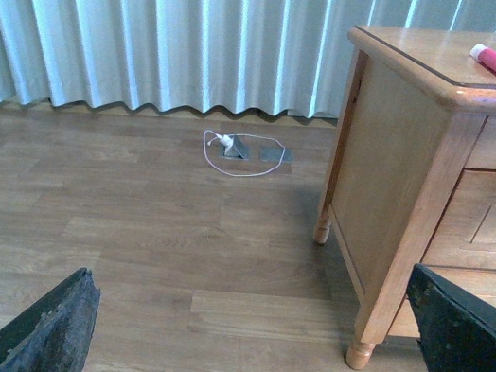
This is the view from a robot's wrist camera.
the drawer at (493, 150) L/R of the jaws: Right.
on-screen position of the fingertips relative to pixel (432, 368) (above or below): Above.
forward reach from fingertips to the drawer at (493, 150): 30 cm.
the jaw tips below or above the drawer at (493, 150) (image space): Below.
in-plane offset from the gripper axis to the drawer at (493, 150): 29 cm to the right / 8 cm down.
